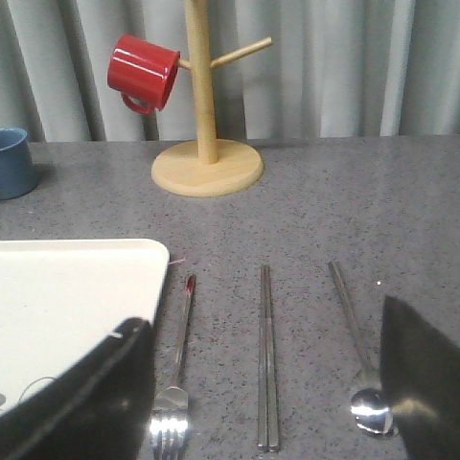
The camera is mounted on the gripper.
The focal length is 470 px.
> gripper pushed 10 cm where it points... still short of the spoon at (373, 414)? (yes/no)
yes
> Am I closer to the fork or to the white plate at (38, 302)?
Closest is the fork.
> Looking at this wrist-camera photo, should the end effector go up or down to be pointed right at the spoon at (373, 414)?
Camera frame says down.
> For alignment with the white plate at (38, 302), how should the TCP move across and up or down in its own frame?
Shift 20.4 cm left and 14.9 cm down.
